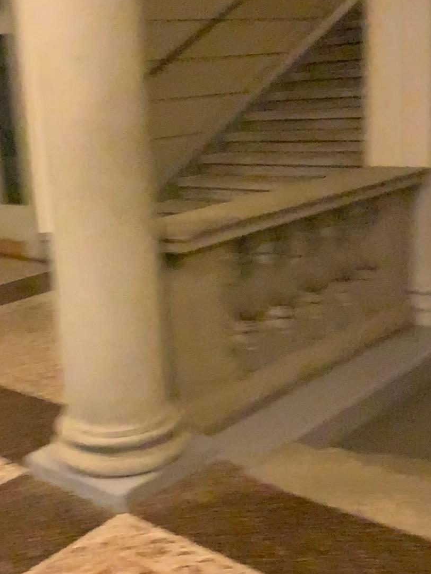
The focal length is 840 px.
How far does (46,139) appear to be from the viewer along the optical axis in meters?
2.79

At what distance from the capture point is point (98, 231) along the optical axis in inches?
114

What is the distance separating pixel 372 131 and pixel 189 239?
177cm

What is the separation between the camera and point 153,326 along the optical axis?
10.9ft

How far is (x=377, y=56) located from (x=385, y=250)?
1.07 metres

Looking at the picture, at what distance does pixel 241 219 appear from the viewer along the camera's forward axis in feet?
12.0

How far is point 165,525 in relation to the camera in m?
2.82

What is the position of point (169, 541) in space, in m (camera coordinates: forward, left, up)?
(2.72, 0.15, -0.82)

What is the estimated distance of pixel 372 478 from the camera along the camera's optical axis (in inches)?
120

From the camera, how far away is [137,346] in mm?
3172

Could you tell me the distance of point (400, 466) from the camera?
321 cm

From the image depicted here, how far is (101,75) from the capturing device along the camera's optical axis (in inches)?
110

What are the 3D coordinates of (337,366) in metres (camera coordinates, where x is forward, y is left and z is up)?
(4.28, -0.61, -0.40)

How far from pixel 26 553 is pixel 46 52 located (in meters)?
1.62

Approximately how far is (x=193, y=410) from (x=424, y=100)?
2.25 metres

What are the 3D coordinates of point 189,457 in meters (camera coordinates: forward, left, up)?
(3.28, 0.10, -0.66)
